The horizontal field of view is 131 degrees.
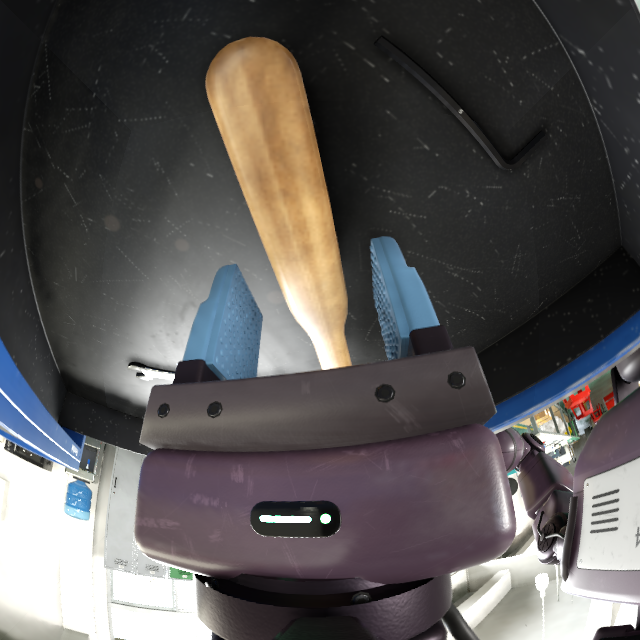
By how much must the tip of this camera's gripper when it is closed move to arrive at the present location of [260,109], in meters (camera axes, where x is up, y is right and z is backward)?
(0.046, -0.013, 0.063)

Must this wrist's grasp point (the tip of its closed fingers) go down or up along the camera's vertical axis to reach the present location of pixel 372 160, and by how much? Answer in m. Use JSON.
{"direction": "up", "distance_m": 0.056}

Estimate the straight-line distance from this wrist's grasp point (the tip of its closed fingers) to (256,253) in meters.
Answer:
0.04

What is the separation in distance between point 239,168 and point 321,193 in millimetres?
30

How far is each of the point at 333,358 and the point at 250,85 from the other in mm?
148

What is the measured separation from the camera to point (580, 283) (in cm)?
17.4

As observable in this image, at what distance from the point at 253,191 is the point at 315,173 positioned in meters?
0.02

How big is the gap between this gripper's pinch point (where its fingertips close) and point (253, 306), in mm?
30

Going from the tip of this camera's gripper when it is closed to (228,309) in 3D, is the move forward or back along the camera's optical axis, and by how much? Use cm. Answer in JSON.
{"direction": "back", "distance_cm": 2.6}

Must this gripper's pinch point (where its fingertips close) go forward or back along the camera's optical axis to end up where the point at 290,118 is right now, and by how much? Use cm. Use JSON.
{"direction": "back", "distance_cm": 6.0}

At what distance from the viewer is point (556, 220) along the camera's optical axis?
0.433 ft

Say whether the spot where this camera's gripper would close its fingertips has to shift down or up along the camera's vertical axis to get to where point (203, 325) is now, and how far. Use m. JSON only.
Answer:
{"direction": "down", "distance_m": 0.020}

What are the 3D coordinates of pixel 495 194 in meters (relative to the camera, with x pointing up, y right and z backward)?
(0.070, 0.098, -0.124)

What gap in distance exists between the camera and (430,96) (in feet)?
0.29

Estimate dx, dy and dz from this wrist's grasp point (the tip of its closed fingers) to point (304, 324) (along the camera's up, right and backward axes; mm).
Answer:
(-21, -4, -17)

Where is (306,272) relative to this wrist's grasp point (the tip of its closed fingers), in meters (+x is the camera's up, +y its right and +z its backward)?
(0.002, -0.001, 0.011)

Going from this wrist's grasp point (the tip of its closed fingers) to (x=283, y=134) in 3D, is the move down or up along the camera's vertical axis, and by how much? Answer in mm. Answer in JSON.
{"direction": "up", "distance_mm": 40}

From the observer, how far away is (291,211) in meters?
0.10

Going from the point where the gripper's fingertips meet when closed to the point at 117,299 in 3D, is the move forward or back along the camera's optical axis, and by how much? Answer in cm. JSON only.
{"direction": "forward", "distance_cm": 4.1}

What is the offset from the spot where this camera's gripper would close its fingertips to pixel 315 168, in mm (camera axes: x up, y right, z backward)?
(33, 3, 45)
